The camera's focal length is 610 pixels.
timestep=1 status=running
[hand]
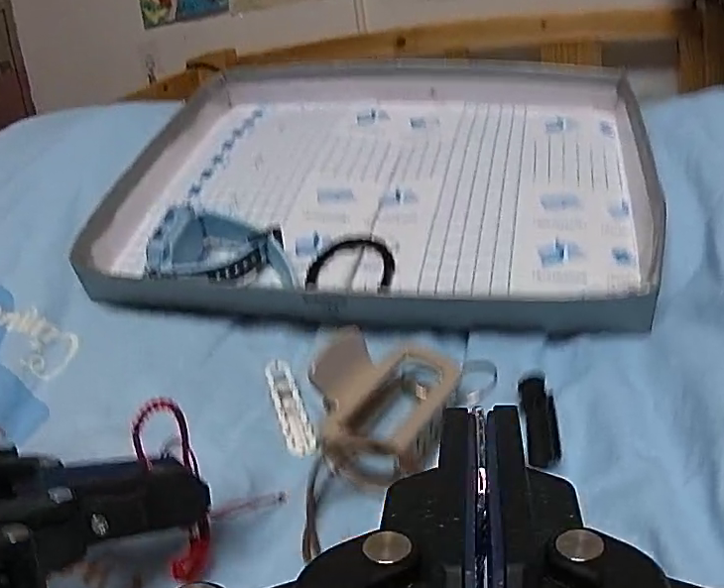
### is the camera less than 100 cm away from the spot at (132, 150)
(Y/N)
Y

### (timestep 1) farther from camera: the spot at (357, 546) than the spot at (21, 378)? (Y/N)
N

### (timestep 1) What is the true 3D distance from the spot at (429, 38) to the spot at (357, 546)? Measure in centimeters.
118.3 cm

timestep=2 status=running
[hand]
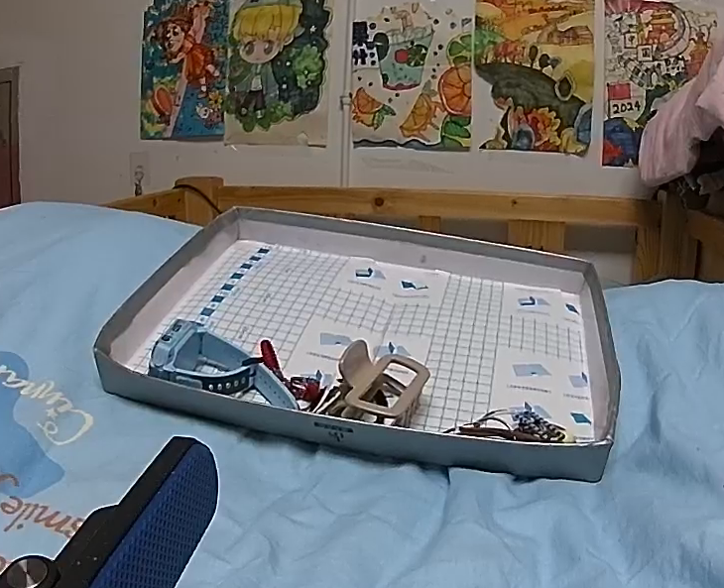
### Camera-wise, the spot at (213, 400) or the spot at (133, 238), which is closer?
the spot at (213, 400)

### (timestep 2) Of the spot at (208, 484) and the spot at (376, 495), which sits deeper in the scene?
the spot at (376, 495)

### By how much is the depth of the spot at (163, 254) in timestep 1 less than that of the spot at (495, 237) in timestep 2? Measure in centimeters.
92.1 cm

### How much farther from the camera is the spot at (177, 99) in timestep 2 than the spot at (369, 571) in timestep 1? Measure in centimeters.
131.4 cm

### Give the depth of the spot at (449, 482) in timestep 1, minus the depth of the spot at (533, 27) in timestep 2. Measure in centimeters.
-106.2 cm

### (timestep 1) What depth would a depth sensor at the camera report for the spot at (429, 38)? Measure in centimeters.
112.5 cm

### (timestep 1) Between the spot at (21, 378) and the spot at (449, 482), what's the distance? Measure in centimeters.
31.0 cm

